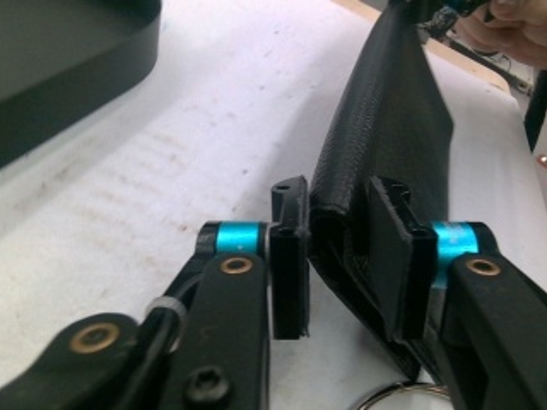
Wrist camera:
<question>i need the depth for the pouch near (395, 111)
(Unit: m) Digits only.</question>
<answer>0.164</answer>
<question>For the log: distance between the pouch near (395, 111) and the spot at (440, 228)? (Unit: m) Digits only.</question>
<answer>0.096</answer>
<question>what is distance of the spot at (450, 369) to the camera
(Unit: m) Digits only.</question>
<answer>0.069</answer>
